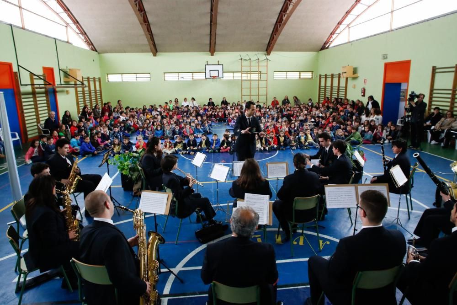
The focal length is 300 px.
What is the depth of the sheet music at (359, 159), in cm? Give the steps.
Edge pixels: (354, 151), (364, 165)
Physical span ≈ 36.3 cm
Apparent span = √((364 - 354)² + (165 - 151)²) = 17 px
Depth = focal length × physical span / apparent span = 300 × 36.3 / 17 = 640.6 cm
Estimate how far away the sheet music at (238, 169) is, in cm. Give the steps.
Edge pixels: (238, 161), (238, 176)
Physical span ≈ 32.2 cm
Apparent span = 176 - 161 = 15 px
Depth = focal length × physical span / apparent span = 300 × 32.2 / 15 = 644.0 cm
